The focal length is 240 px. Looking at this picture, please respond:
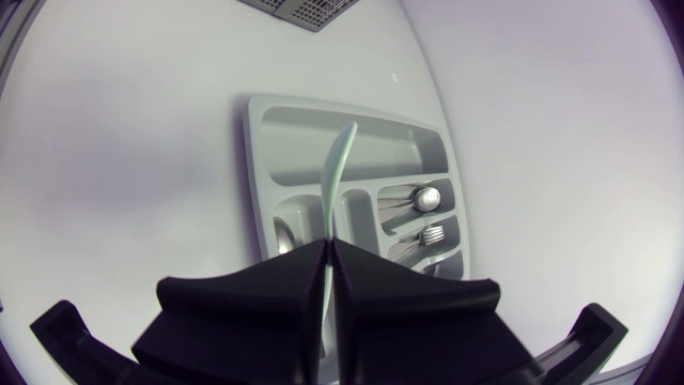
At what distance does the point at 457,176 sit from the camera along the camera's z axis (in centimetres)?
60.4

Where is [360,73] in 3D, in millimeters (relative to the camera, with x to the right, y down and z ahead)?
(47, -177, 374)

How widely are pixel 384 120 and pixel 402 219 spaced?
0.149 meters

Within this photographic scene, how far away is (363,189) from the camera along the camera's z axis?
0.797ft

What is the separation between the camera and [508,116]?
1.696ft

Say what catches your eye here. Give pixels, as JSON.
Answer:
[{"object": "pale green utensil", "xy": [342, 160]}]

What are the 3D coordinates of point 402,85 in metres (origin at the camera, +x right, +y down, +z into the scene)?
(0.150, -0.204, 0.478)

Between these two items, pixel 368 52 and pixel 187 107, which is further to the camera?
pixel 368 52

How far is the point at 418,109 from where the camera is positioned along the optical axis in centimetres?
50.5

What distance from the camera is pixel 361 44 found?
1.324ft

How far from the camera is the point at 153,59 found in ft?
0.515

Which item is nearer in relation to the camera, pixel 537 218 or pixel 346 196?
pixel 346 196

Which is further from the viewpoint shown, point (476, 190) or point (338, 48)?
point (476, 190)

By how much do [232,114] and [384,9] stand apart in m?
0.596

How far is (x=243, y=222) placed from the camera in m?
0.198

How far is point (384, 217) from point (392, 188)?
5.0cm

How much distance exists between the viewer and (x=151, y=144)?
0.153 metres

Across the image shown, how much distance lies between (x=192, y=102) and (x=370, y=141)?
24.1cm
